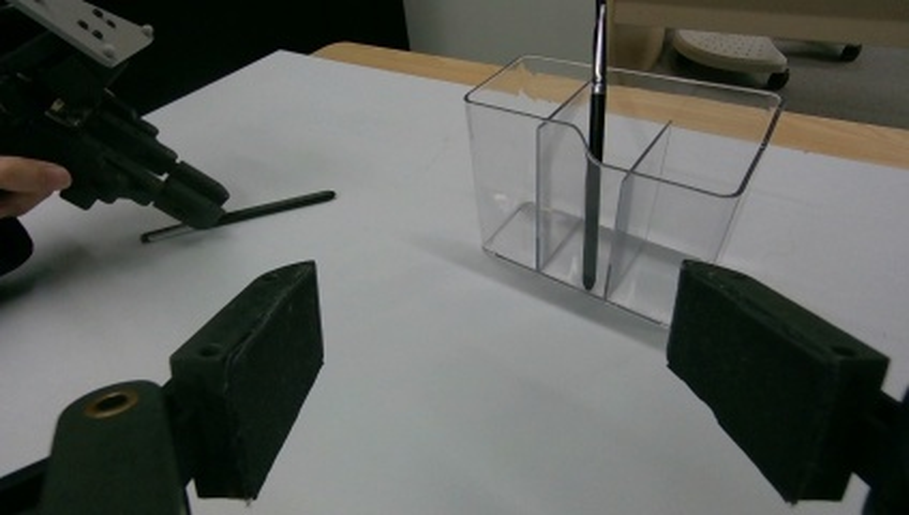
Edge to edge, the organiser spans 12.4 cm.
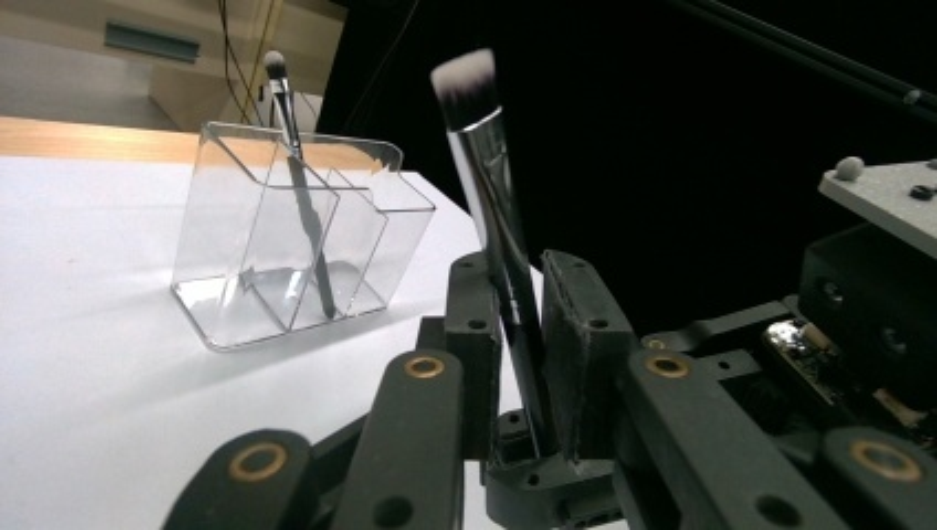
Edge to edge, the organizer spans 13.0 cm.
